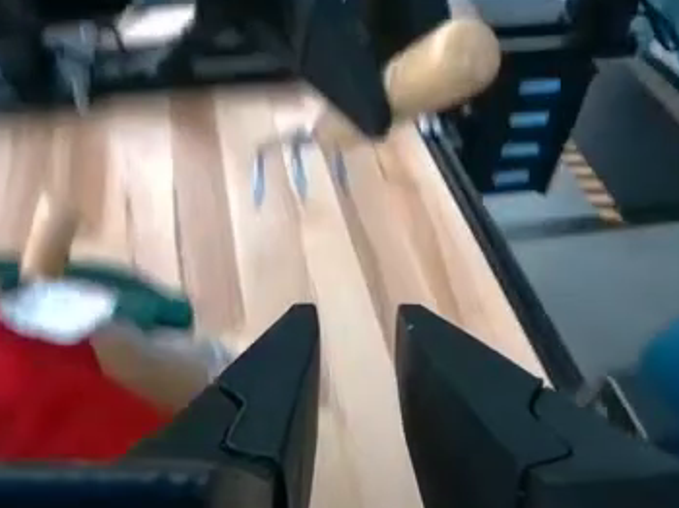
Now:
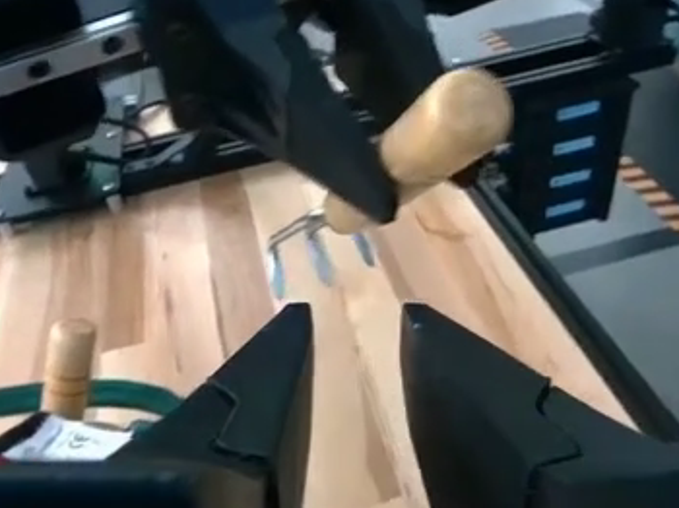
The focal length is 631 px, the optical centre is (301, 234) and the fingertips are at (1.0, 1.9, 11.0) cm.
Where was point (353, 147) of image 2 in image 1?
[358, 71]
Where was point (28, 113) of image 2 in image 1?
out of view
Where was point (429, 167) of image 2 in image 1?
[425, 99]
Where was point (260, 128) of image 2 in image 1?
[278, 41]
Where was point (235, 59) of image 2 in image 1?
out of view
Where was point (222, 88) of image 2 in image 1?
out of view
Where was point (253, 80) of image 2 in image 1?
out of view
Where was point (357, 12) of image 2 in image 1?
out of view
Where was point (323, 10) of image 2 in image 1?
out of view
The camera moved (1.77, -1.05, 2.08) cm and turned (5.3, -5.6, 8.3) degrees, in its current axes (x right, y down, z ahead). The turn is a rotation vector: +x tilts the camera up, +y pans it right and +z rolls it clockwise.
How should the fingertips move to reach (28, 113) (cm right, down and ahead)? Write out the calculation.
In image 1: out of view, so can't triangulate
Depth ≈ 17.3 cm
Right of the camera = (x − centre x) × depth / focal length = (28 − 301) × 17.3 / 631 = -7.5 cm
Down from the camera = (y − centre y) × depth / focal length = (113 − 234) × 17.3 / 631 = -3.3 cm
Offset = (right, down, depth) − fingertips = (-7.5, -3.3, 17.3) − (1.0, 1.9, 11.0) = (-8.5, -5.2, 6.3) cm
Between the fingers? no
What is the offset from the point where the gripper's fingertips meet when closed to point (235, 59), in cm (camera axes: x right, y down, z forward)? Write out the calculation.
In image 1: out of view, so can't triangulate
Depth ≈ 15.5 cm
Right of the camera = (x − centre x) × depth / focal length = (235 − 301) × 15.5 / 631 = -1.6 cm
Down from the camera = (y − centre y) × depth / focal length = (59 − 234) × 15.5 / 631 = -4.3 cm
Offset = (right, down, depth) − fingertips = (-1.6, -4.3, 15.5) − (1.0, 1.9, 11.0) = (-2.6, -6.2, 4.5) cm
Between the fingers? no
